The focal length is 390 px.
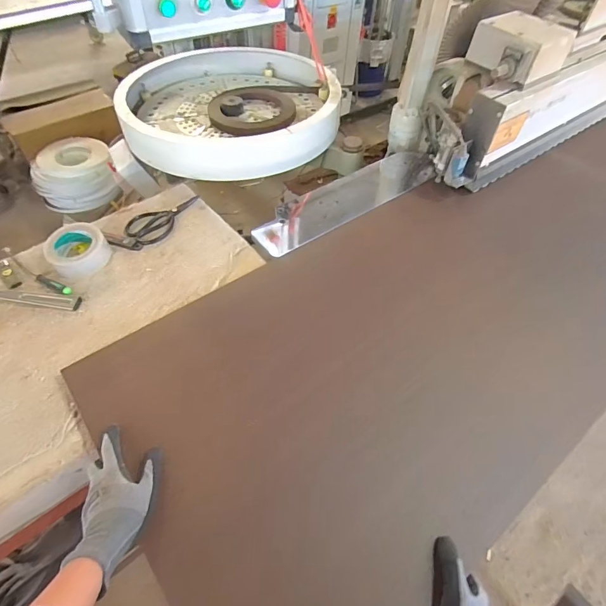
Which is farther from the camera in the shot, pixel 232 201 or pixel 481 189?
pixel 232 201

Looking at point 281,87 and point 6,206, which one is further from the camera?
point 6,206

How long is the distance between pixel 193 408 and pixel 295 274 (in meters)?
0.31

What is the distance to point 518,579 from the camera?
4.432ft

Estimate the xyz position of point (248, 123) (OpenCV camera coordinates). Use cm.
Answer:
(-16.5, -54.2, 118.8)

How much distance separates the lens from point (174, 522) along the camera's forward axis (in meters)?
0.54

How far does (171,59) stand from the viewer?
1.38m

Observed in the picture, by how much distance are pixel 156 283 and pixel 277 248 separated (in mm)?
630

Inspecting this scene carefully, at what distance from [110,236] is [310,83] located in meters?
0.91

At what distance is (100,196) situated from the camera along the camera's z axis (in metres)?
2.19

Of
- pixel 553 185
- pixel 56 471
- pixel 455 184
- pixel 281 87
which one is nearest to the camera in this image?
pixel 56 471

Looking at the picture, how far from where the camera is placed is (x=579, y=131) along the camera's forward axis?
1.23 m

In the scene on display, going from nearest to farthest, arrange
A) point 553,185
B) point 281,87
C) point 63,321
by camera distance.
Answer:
1. point 63,321
2. point 553,185
3. point 281,87

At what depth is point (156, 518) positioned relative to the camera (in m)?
0.54

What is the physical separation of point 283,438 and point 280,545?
15.0 cm

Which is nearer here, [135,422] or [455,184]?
[135,422]

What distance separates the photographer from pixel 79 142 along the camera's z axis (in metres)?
2.26

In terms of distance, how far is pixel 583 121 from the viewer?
118.8cm

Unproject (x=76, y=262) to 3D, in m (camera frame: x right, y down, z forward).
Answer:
(-0.455, -0.081, 0.790)

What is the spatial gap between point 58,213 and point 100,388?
2057mm

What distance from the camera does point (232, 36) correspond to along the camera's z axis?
217.3 cm

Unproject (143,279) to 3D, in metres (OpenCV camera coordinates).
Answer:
(-0.331, -0.049, 0.817)

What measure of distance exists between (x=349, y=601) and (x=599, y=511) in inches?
58.38
